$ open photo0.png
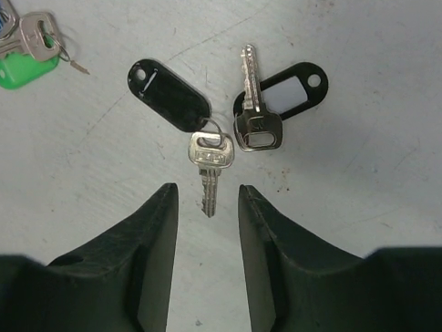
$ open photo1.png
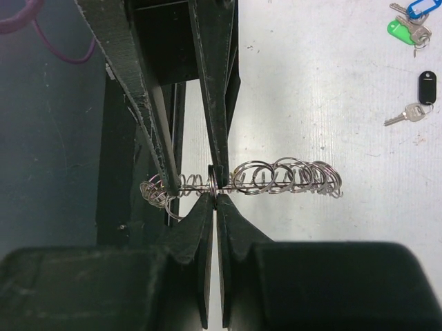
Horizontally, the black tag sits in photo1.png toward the right.
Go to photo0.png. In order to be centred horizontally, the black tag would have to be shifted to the left.
